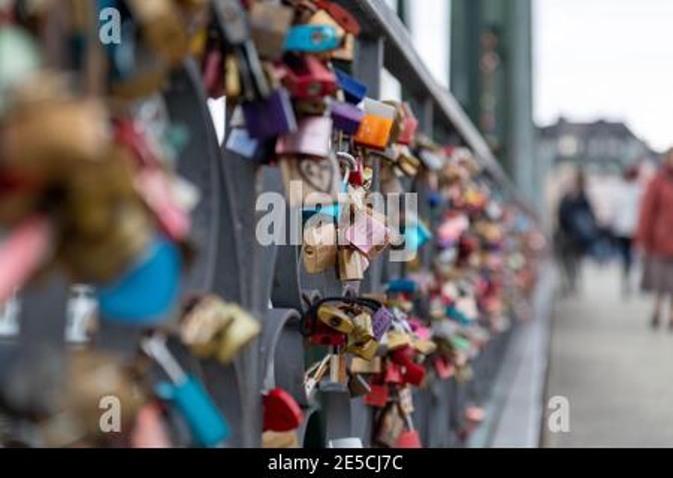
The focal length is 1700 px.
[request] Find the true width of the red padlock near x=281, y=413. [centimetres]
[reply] Roughly 3.6 cm
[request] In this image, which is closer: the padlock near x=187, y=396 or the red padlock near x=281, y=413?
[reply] The padlock
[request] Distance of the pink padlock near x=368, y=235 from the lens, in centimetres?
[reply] Roughly 150.3 cm
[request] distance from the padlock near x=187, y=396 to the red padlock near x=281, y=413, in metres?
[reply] Roughly 0.286 m
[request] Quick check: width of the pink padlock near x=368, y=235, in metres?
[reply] Roughly 0.034 m
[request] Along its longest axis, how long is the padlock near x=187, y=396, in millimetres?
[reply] Roughly 85 mm
